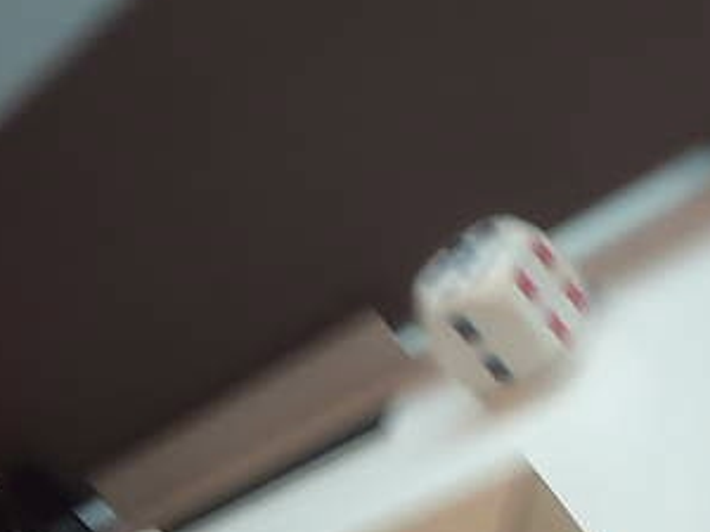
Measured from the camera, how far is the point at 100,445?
1.041 meters

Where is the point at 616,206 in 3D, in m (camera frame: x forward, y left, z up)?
(0.854, -0.208, 0.047)

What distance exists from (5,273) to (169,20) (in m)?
0.296

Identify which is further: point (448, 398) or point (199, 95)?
point (199, 95)

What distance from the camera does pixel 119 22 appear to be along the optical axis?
818 mm

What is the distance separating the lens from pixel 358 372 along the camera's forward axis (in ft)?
2.832

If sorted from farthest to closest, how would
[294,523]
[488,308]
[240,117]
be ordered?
[240,117]
[294,523]
[488,308]

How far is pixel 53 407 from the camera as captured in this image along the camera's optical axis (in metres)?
1.032

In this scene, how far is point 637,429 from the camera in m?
0.545

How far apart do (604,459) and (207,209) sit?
44.1 cm

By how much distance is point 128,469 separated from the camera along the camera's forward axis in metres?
0.991

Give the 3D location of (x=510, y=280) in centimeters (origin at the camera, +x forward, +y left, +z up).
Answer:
(64.3, -9.3, -0.8)

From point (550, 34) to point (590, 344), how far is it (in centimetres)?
21.4

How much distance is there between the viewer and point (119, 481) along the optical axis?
100.1 centimetres

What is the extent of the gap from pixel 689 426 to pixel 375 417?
344 millimetres

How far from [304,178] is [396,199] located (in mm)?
73

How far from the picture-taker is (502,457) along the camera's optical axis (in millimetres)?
618

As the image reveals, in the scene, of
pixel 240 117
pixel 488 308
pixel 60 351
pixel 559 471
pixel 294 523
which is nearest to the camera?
pixel 559 471

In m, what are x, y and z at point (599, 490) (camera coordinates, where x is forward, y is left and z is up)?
(0.517, -0.121, -0.110)

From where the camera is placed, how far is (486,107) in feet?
2.534

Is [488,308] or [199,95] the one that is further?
[199,95]

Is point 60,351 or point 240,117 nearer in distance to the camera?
point 240,117

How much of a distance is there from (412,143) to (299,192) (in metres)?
0.103
